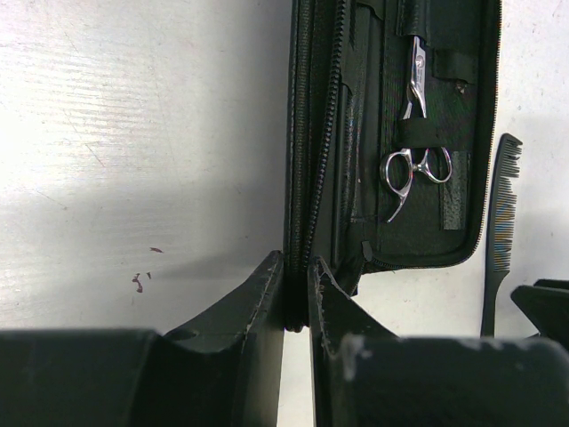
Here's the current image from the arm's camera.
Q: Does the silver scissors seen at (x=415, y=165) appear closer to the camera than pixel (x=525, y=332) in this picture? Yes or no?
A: yes
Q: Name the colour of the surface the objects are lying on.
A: Off-white or light grey
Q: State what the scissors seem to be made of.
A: They seem to be made of shiny metal.
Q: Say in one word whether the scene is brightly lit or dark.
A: Bright
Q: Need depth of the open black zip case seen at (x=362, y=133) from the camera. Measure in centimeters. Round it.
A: 21
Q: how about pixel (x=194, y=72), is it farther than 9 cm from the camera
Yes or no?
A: yes
